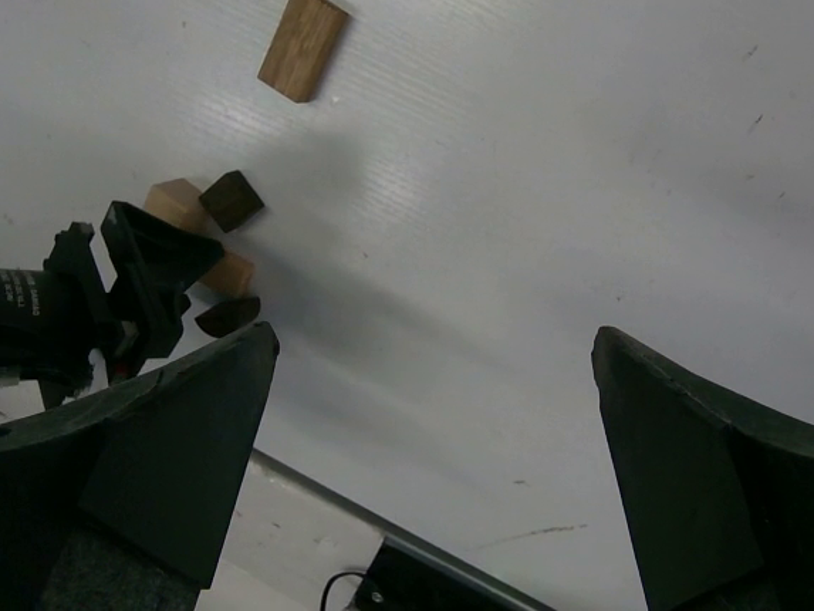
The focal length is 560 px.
To centre the tan block at (174, 202) in the photo, should the tan block at (174, 202) be slid right or left, as seen from the camera?
Answer:
right
Which way should the tan block at (174, 202) slide to reach the nearer side edge of the photo, right or left?
Answer:
left
